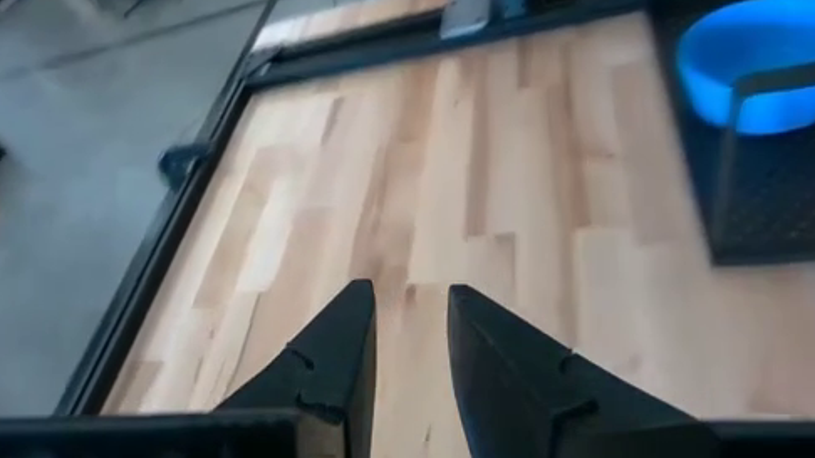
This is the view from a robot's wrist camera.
**I'm aiming for the black perforated tray near (814, 187): left or right from here?**
right

**How far past the fingertips, in the pointing direction, is the black perforated tray near (814, 187)? Round it.**
26 centimeters

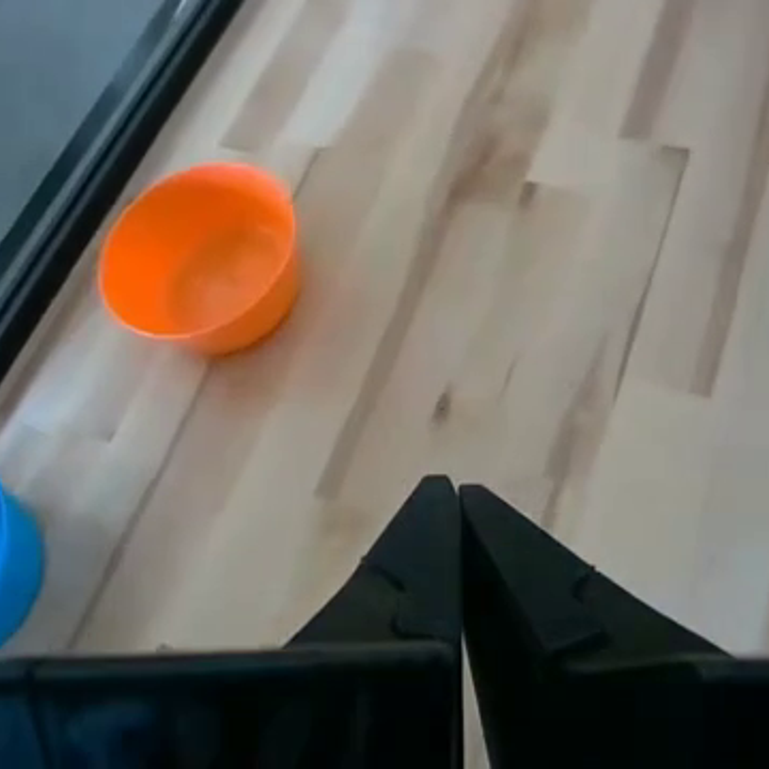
**I'm aiming for the orange bowl near (197, 255): left or right from here?**
left

**How far past the fingertips, in the pointing direction, is the orange bowl near (197, 255)? Round it.**
35 centimeters

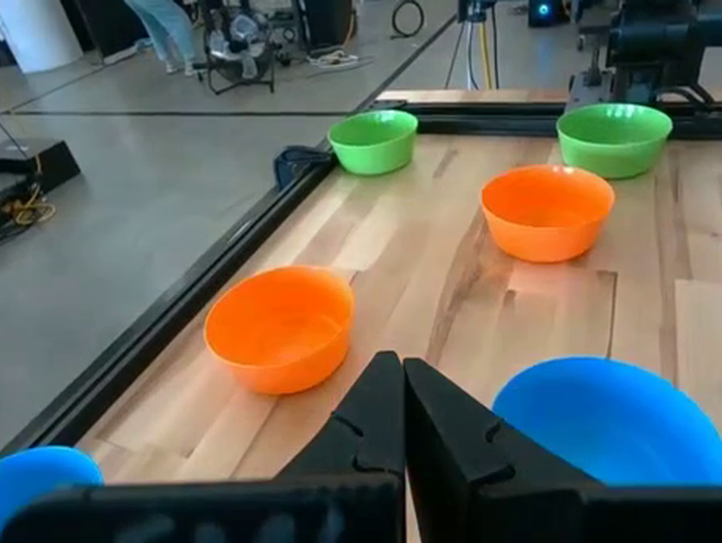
**I'm aiming for the orange bowl near (281, 316): left or right from here?**
left

**How far past the fingertips, in the pointing direction, is the orange bowl near (281, 316)? Round it.**
32 centimeters

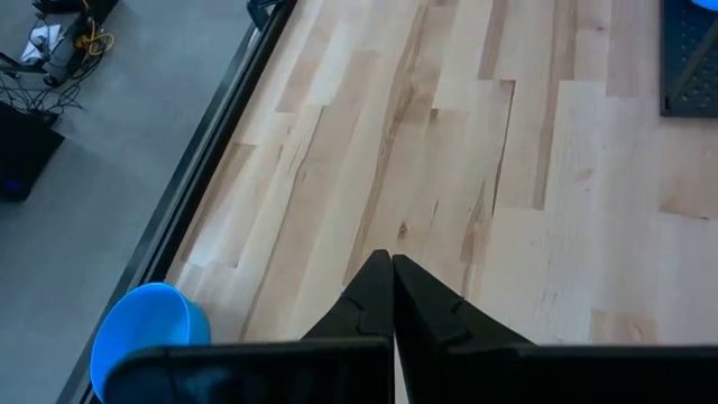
**I'm aiming for the blue bowl near (153, 319): left or right from here?**
left

**How far past the fingertips, in the pointing direction, is the blue bowl near (153, 319)? Round it.**
24 centimeters

